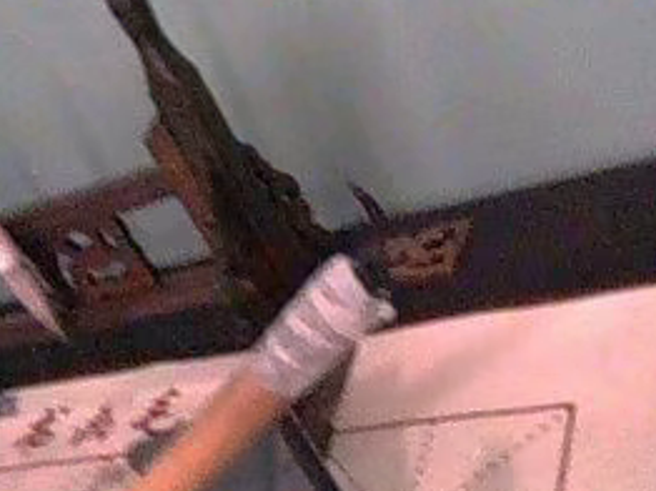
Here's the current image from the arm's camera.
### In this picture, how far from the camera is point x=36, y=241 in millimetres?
386

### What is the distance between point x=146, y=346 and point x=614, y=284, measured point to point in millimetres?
224

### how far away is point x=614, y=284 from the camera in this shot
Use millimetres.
353

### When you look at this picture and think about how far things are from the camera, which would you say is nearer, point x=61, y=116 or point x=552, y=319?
point x=552, y=319

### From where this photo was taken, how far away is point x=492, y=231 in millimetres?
419

